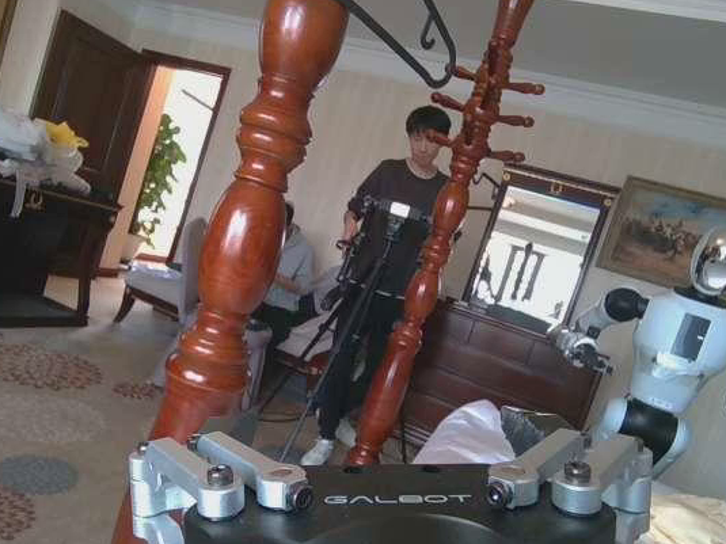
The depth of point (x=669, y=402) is 68.9 in.
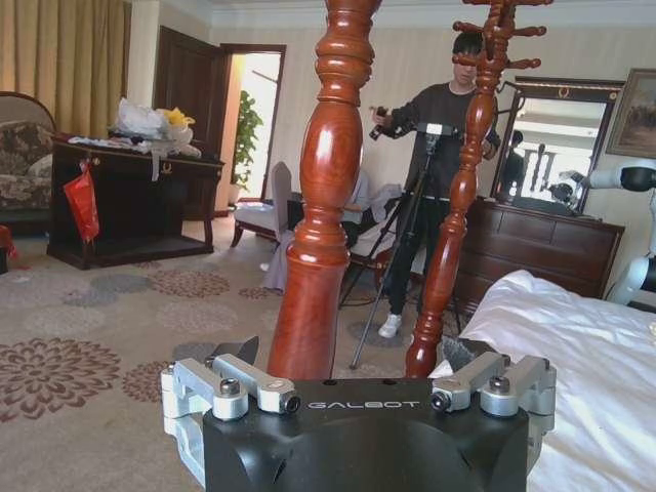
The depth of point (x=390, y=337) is 96.6 in.
